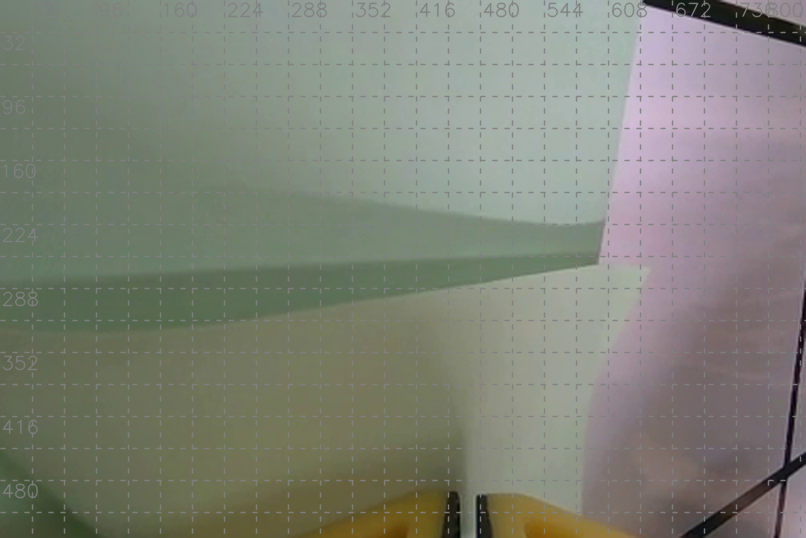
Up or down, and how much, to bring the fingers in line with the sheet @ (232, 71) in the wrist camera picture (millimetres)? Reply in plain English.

Shift 56 mm up to line up.

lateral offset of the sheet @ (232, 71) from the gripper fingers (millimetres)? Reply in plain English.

Around 22 mm to the left.

